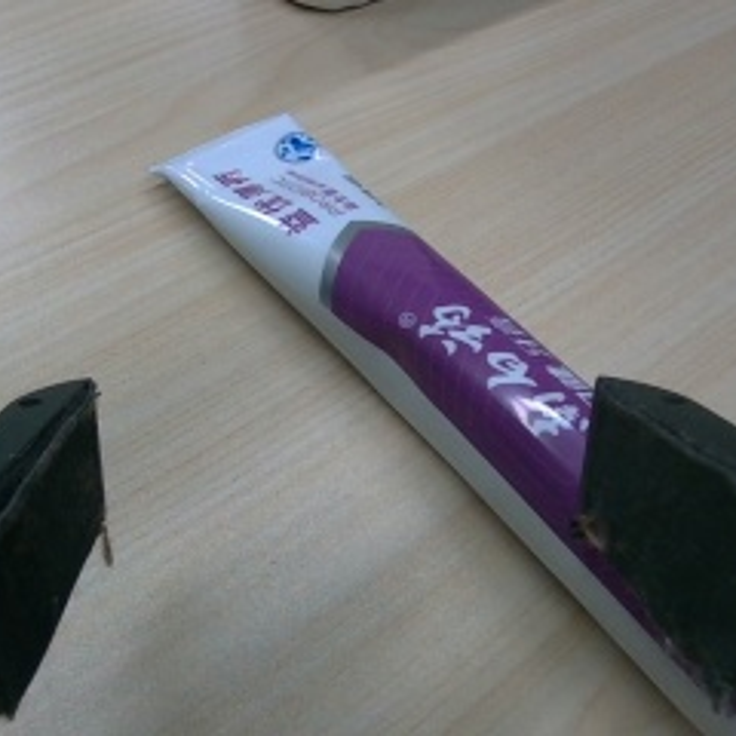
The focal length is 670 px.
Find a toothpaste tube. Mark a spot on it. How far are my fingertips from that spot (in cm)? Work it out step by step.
Where the fingertips would meet: at (348, 412), depth ≈ 11.4 cm
Toothpaste tube: at (446, 357), depth ≈ 12.8 cm
Forward = object depth − fingertip depth = 12.8 − 11.4 = 1.4 cm
Right of the fingertips ≈ 2.0 cm
Down from the fingertips ≈ -1.0 cm
Straight-line distance = √(forward² + right² + down²) = √(1.4² + 2.0² + (-1.0)²) = 2.6 cm
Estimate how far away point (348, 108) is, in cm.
21.2
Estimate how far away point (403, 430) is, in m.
0.146
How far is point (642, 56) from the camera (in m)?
0.233
